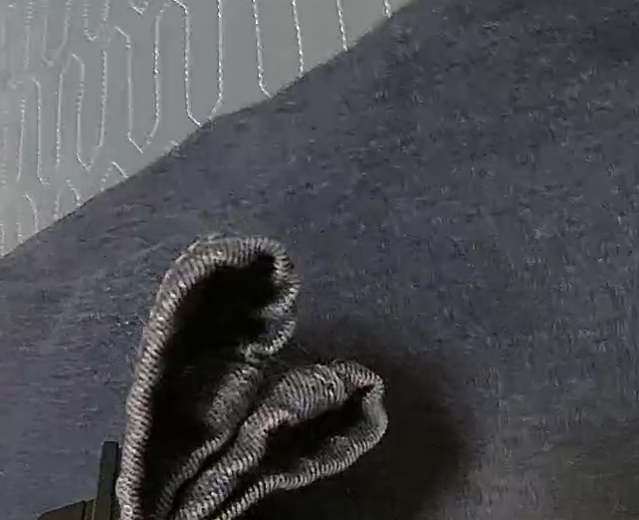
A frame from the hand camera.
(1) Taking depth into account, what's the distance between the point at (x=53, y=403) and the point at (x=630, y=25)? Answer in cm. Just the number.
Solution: 25.8
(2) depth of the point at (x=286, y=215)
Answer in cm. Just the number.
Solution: 19.8
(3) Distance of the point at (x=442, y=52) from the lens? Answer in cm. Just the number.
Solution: 16.9
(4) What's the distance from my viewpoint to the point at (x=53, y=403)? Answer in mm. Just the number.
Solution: 245
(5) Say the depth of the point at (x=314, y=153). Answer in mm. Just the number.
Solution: 194
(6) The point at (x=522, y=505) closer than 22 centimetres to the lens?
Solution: Yes
